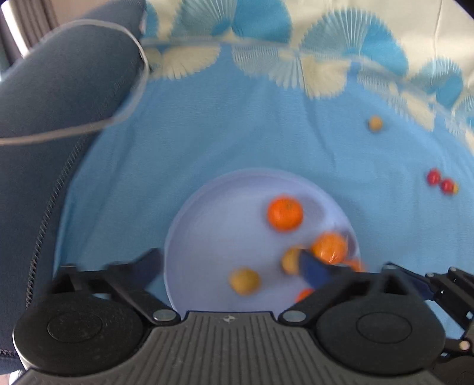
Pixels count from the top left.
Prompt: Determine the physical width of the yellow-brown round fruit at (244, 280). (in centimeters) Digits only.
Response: 2.8

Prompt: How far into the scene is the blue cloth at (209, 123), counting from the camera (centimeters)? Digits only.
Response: 30.1

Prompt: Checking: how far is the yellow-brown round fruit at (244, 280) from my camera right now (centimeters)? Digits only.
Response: 19.6

